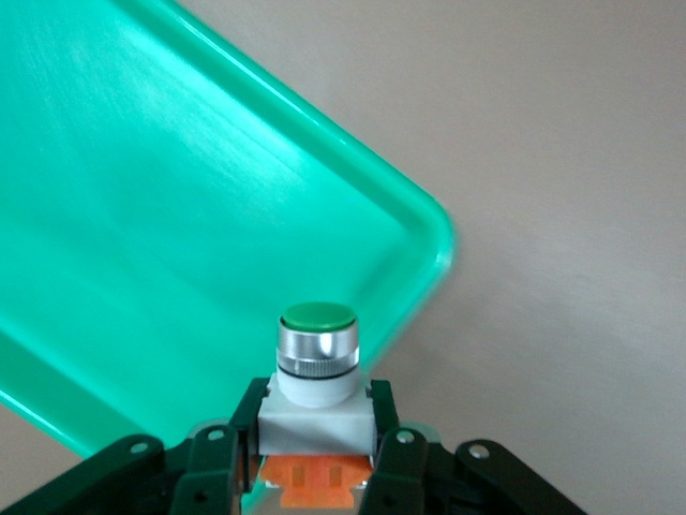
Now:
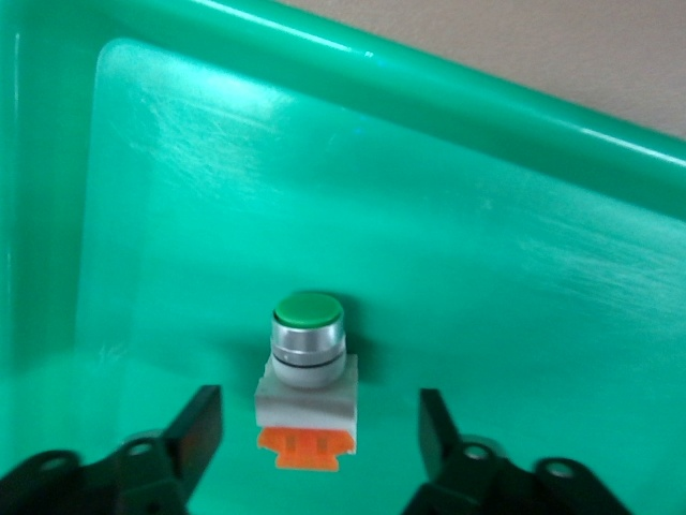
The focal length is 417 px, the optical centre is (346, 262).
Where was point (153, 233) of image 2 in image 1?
out of view
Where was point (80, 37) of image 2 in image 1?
out of view
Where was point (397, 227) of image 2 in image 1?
[128, 89]
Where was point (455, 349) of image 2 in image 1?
[148, 190]
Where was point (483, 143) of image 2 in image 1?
[181, 45]
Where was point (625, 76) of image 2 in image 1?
[272, 38]
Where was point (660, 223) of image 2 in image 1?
[286, 141]
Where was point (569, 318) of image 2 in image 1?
[225, 191]
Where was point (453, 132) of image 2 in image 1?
[164, 31]
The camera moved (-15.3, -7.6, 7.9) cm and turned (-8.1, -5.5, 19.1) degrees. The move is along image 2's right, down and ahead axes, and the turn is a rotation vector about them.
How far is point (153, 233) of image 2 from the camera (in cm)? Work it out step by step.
In image 1: out of view, so can't triangulate
Estimated depth ≈ 16.1 cm
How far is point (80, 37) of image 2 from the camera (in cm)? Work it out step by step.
In image 1: out of view, so can't triangulate
Estimated depth ≈ 12.9 cm
